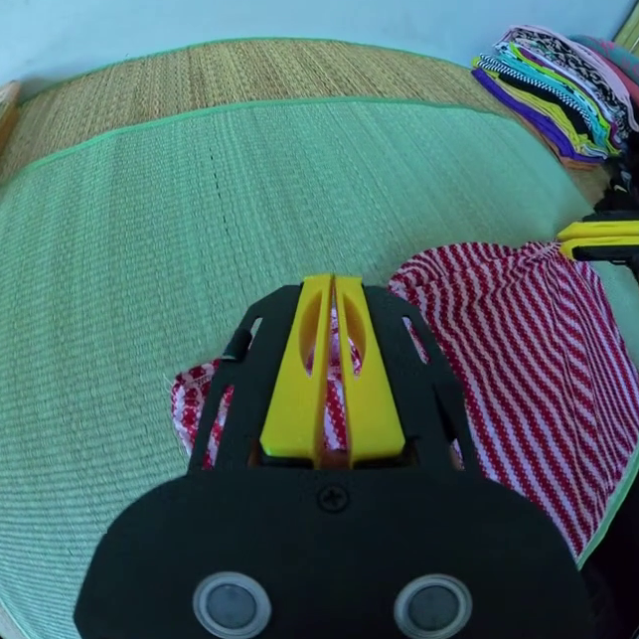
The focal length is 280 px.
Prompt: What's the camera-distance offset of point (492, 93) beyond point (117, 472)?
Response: 0.371 m.

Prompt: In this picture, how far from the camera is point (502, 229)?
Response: 0.351 m.

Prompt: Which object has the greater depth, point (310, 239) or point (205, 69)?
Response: Point (205, 69).

